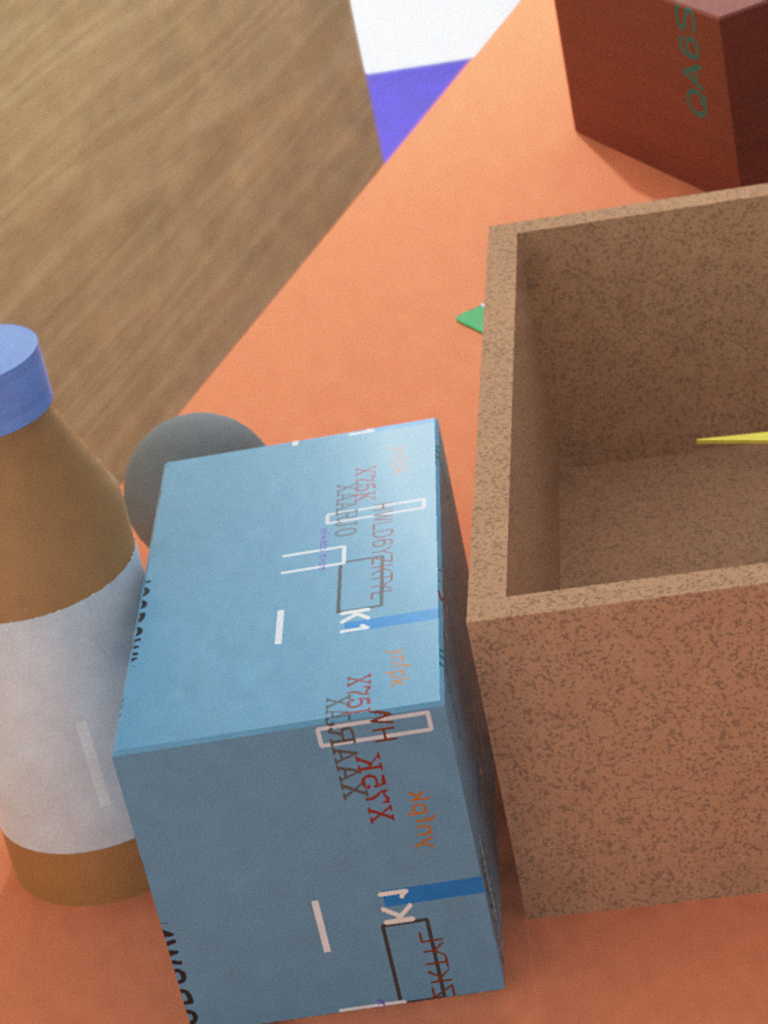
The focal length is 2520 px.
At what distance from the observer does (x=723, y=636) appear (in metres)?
0.50

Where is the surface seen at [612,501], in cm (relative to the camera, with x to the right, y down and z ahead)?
(6.1, -0.3, 67.7)

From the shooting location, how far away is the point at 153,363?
145.8 centimetres

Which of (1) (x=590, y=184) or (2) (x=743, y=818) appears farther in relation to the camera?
(1) (x=590, y=184)

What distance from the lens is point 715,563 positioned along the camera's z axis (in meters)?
0.64

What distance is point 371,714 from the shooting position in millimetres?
483

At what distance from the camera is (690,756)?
511 mm

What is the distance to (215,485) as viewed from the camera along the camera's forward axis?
1.895 ft

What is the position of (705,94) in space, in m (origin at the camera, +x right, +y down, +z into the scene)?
(0.106, -0.138, 0.831)

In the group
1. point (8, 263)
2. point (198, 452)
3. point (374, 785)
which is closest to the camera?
point (374, 785)

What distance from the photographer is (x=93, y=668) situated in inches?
21.29

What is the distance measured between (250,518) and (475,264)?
29.9 cm

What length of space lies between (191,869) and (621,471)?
0.760ft

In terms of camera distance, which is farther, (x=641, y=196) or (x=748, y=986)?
(x=641, y=196)

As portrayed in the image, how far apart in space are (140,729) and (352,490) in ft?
0.31

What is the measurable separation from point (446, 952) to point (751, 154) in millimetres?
396

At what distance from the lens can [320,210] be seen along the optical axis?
167.8 cm
